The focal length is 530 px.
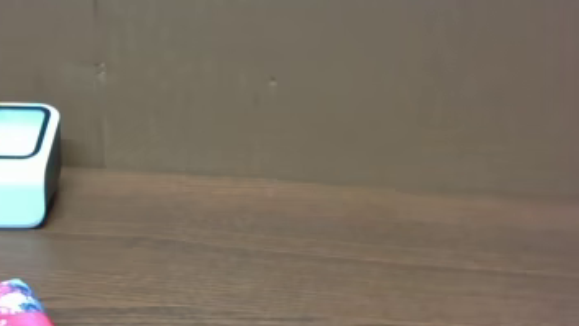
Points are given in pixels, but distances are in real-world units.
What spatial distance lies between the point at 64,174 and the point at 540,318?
49.8 cm

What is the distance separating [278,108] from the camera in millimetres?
619

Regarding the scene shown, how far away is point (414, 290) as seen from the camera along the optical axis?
460 millimetres

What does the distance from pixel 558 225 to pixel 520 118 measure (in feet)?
0.405

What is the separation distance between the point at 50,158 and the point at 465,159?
1.520 feet

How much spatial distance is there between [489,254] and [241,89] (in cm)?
30.5

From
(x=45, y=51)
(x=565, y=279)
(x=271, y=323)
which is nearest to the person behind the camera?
(x=271, y=323)

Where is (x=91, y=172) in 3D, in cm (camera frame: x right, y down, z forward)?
(-23.8, 1.1, 61.2)

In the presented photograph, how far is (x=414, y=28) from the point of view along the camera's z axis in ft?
1.953

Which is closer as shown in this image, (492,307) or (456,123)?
(492,307)

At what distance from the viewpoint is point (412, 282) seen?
0.471 meters

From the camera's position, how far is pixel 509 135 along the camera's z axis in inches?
25.56

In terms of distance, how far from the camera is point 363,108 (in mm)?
626

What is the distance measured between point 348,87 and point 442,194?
169 millimetres

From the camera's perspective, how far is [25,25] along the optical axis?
56.2 centimetres

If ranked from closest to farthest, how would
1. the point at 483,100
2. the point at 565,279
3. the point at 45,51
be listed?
the point at 565,279
the point at 45,51
the point at 483,100

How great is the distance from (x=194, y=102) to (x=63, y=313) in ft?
1.001

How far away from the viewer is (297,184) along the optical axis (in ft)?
2.110

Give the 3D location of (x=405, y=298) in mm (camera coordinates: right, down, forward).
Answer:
(93, 111, 446)

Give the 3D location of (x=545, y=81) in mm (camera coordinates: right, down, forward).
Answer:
(272, -87, 628)

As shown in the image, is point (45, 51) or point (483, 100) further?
point (483, 100)

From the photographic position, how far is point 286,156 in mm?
643
